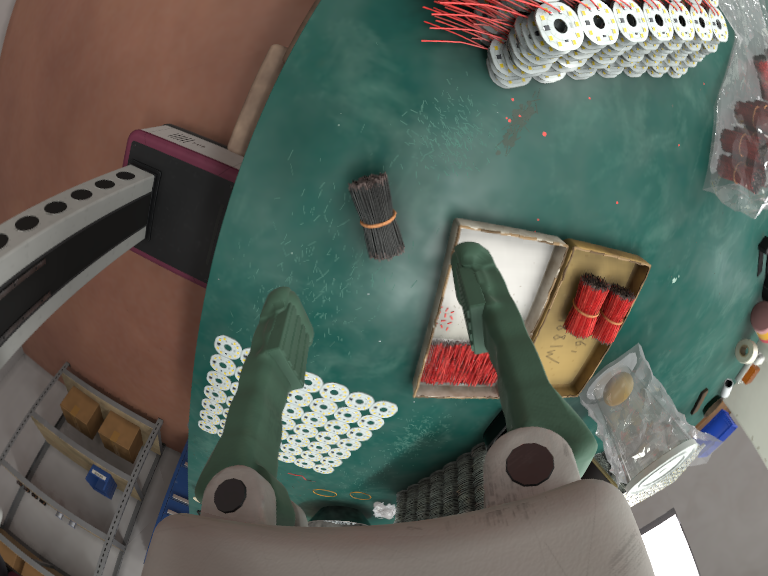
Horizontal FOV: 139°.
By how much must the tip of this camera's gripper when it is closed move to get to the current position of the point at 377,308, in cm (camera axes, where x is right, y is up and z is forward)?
(-0.3, -1.5, 13.9)

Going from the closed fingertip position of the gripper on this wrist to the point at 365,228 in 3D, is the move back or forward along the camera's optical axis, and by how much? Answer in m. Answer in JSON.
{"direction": "forward", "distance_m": 0.080}

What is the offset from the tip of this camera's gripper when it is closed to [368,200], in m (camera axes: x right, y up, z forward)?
(-0.007, 0.060, 0.064)

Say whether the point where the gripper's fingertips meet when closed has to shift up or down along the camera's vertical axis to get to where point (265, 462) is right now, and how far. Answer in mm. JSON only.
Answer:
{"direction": "down", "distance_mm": 46}

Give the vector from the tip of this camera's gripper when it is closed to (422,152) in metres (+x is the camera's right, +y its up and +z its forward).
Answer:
(0.030, 0.099, 0.072)

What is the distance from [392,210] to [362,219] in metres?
0.022

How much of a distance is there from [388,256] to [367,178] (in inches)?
2.20

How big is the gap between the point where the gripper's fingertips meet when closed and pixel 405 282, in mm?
128

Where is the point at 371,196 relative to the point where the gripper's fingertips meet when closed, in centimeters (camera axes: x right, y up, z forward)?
(-0.5, 6.2, 6.2)

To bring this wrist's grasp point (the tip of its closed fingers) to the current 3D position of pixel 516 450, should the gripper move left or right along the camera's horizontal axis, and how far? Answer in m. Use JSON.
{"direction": "right", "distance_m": 0.028}

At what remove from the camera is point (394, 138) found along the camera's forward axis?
0.203 m

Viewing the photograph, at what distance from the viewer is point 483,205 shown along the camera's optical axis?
0.749 feet

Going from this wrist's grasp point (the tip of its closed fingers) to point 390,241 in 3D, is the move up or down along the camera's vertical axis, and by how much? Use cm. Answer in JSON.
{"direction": "up", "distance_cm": 3.5}

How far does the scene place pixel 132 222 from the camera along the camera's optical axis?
2.075ft

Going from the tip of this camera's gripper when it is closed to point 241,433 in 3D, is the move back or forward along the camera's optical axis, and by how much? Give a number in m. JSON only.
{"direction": "back", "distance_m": 0.061}

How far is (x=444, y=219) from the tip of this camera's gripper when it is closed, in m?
0.123

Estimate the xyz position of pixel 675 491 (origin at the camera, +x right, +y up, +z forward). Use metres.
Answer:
(2.461, -1.718, 1.441)

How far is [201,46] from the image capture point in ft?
2.207

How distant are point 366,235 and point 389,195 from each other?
3.2 centimetres

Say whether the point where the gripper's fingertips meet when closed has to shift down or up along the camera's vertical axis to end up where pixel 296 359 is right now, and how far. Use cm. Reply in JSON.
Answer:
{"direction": "down", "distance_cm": 2.4}
